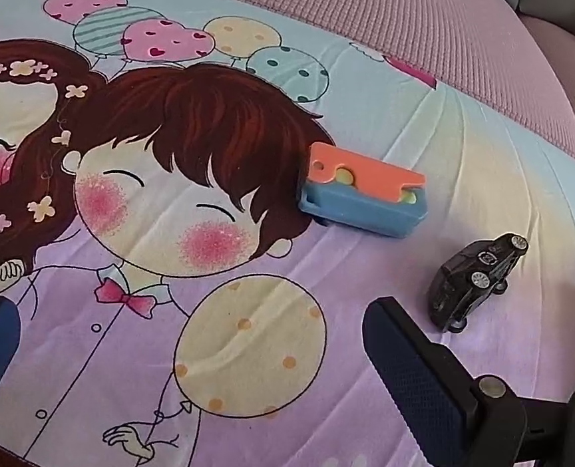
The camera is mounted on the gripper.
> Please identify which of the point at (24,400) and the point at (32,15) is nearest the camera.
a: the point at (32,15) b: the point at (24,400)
b: the point at (24,400)
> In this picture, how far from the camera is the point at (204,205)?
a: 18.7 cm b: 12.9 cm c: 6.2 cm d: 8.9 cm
a: 18.7 cm
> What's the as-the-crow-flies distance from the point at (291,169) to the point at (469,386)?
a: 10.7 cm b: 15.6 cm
b: 15.6 cm
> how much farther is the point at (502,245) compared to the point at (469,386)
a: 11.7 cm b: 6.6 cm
a: 11.7 cm
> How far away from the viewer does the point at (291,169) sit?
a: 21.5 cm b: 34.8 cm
a: 21.5 cm
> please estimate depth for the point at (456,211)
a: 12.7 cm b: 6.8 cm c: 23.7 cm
c: 23.7 cm
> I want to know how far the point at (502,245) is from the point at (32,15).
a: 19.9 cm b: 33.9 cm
b: 33.9 cm
